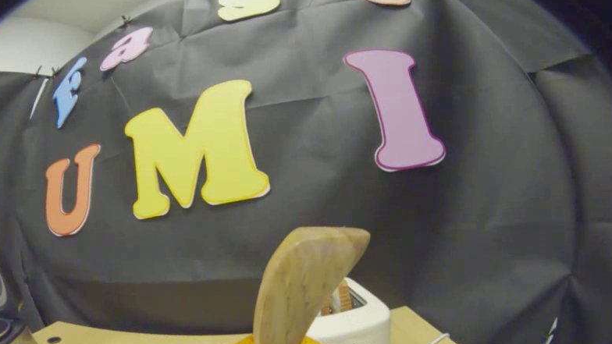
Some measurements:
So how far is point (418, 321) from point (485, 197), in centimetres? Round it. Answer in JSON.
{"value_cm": 33}
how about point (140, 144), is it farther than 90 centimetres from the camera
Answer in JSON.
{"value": false}
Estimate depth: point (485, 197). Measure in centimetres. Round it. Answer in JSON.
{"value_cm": 45}
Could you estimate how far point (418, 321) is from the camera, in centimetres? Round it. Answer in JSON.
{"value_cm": 42}
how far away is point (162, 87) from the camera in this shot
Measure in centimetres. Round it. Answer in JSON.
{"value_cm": 58}
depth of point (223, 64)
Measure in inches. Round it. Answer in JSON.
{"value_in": 23}
